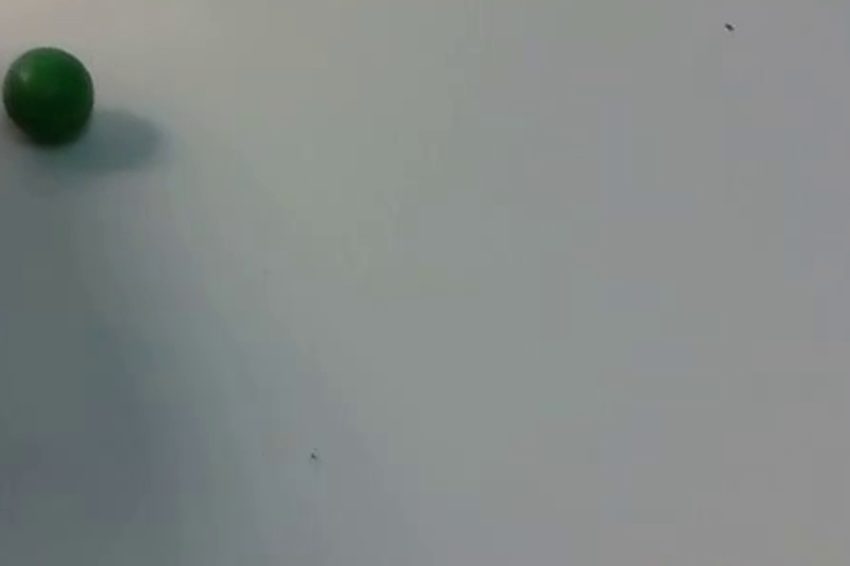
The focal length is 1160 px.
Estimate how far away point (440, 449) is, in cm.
45.8
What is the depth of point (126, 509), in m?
0.44
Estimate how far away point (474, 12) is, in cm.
62.8
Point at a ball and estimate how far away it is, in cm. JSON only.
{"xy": [48, 94], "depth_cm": 53.6}
